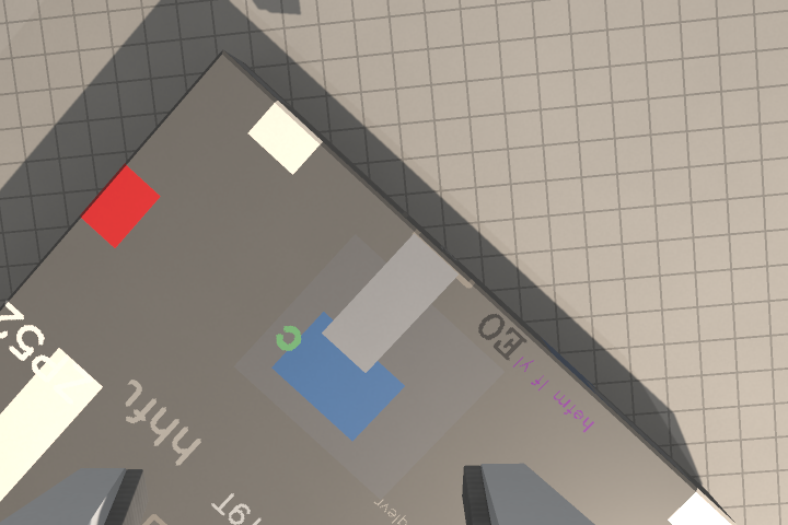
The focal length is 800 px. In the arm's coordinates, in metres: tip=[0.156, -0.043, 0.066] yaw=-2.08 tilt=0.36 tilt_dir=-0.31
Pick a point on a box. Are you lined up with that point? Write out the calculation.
Box: pixel (273, 352)
Spot straight below the gripper: (349, 376)
Gap right in the picture ≈ -0.018 m
Gap up in the picture ≈ 0.005 m
Picture right, in the arm's axes = (cos(yaw), sin(yaw)) = (cos(-2.08), sin(-2.08)) = (-0.487, -0.873)
Picture up, in the arm's axes = (-sin(yaw), cos(yaw)) = (0.873, -0.487)
Move = gap right × picture right + gap up × picture up = -0.018 × (-0.487, -0.873) + 0.005 × (0.873, -0.487) = (0.013, 0.013) m
Goal = tip + move = (0.156, -0.043) + (0.013, 0.013) = (0.169, -0.030) m
Distance to move = √(0.013² + 0.013²) = 0.018 m
Lined up (within 0.02 m)? 0.018 < 0.02, so yes
